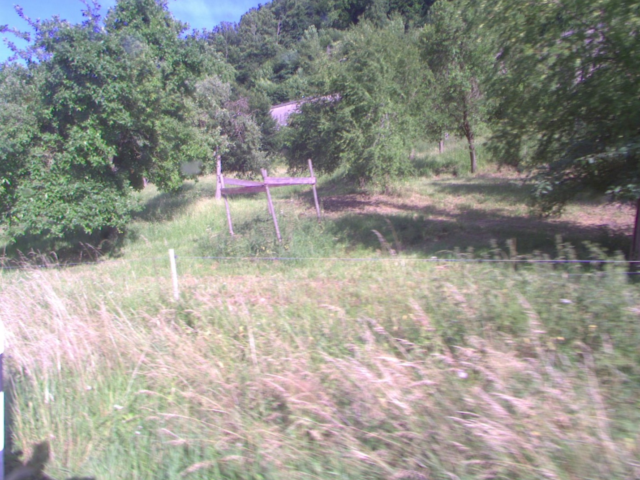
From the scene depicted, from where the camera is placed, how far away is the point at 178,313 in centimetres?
522

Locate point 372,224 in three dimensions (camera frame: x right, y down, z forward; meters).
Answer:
(1.39, -0.39, 11.77)

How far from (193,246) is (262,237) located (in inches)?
119

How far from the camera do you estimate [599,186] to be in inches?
294

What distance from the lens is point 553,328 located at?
3.67m

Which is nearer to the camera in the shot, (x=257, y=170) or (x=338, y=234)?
(x=338, y=234)

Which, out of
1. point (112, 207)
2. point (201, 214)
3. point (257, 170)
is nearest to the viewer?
point (112, 207)

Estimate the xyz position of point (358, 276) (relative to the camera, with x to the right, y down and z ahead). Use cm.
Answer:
(64, 59, 750)

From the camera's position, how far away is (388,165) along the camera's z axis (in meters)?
13.9

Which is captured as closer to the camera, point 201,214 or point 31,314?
point 31,314

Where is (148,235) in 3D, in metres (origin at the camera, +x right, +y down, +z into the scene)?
(-5.71, -0.13, 14.34)

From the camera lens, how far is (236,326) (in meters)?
5.04

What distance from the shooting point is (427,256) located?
903cm

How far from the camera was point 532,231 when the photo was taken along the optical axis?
10718mm

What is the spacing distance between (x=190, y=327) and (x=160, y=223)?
11185 mm

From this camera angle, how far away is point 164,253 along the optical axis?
40.6 ft

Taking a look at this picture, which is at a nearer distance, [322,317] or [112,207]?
[322,317]

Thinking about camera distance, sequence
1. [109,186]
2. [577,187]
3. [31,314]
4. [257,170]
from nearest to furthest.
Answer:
[31,314] < [577,187] < [109,186] < [257,170]

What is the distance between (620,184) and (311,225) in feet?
19.8

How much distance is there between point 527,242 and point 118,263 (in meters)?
10.3

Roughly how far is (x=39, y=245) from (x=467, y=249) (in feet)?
49.5

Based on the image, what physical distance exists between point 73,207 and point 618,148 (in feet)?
38.0

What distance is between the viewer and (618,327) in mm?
3494
